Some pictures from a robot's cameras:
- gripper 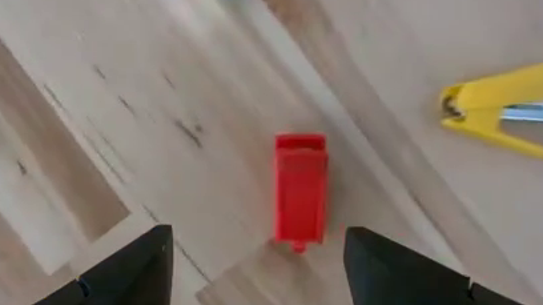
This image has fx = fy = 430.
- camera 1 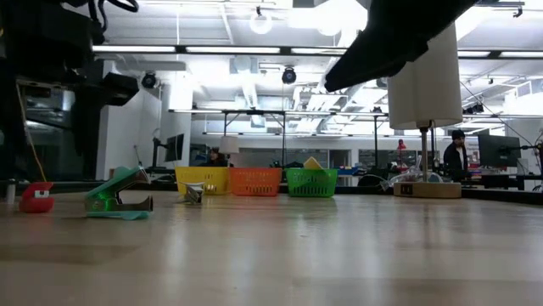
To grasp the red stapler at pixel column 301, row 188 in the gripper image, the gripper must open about 1.7 cm.
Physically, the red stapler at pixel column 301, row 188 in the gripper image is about 4.3 cm in length.
